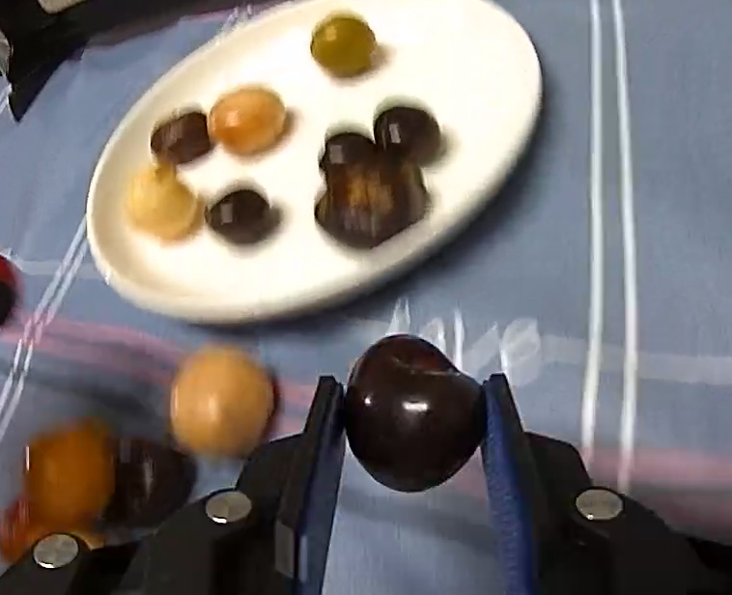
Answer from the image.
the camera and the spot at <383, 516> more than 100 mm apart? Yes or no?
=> yes
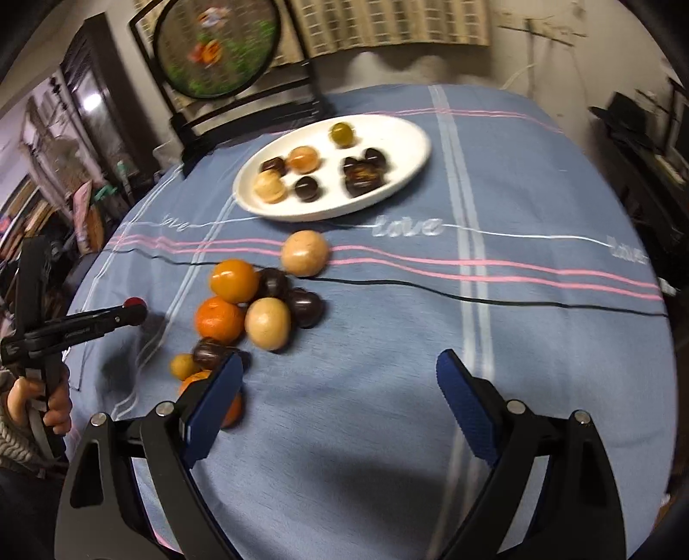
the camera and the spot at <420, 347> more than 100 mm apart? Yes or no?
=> yes
